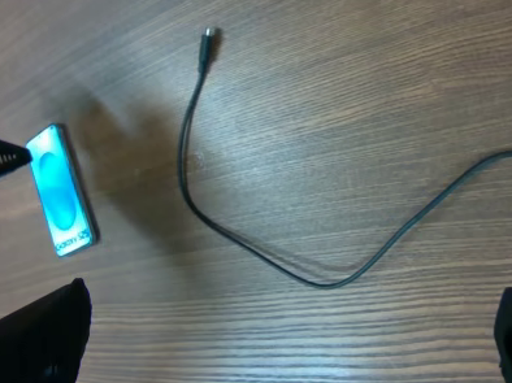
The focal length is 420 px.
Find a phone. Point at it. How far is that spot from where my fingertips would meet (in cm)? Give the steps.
Where the fingertips would meet: at (292, 306), depth ~ 9.5 cm
Phone: at (68, 213), depth ~ 47.1 cm
Ahead = object depth - fingertip depth = 47.1 - 9.5 = 37.6 cm
Right of the fingertips ~ -25.3 cm
Down from the fingertips ~ 3.4 cm
Total distance = sqrt(ahead**2 + right**2 + down**2) = sqrt(37.6**2 + (-25.3)**2 + 3.4**2) = 45.4 cm
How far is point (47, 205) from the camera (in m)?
0.487
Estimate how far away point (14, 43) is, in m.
0.512
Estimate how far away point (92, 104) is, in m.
0.456
